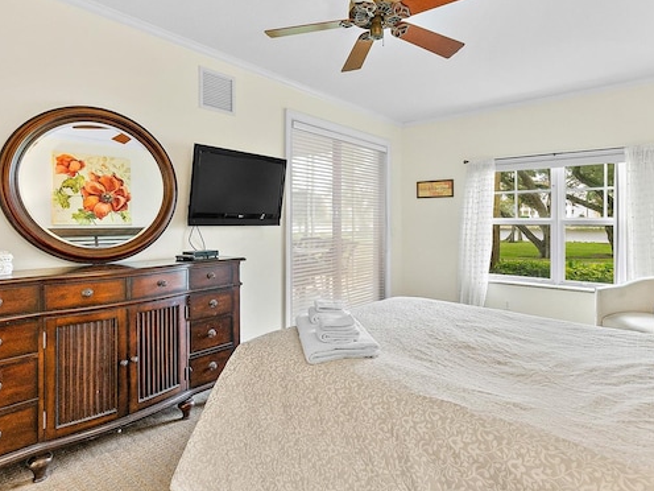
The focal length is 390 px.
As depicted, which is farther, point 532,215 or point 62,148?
point 532,215

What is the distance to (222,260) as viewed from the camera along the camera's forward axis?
293 centimetres

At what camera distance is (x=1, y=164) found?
2.30 metres

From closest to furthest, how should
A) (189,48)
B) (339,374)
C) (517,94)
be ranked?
(339,374) → (189,48) → (517,94)

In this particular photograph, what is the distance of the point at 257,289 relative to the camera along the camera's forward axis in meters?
3.60

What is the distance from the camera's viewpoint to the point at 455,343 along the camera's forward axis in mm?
1969

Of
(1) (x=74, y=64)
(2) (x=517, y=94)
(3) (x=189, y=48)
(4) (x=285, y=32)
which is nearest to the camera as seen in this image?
(4) (x=285, y=32)

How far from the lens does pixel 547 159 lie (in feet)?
13.5

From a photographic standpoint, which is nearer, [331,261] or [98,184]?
[98,184]

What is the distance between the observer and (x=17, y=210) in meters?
2.35

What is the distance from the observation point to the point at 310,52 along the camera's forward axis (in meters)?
3.13

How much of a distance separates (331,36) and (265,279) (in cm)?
210

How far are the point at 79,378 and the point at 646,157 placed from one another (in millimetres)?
4765

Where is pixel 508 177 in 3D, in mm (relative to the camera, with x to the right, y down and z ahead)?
(2153, -806, 4513)

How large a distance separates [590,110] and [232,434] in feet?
14.2

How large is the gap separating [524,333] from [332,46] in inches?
96.3

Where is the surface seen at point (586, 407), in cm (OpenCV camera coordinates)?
(86, 53, 126)

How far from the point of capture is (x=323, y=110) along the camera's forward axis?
4.22 m

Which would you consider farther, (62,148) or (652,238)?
(652,238)

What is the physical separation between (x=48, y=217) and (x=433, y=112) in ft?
13.2

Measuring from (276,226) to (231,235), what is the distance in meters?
0.47

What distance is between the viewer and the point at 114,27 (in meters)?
2.70

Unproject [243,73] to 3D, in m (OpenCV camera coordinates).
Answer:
(-0.72, -1.50, 3.45)
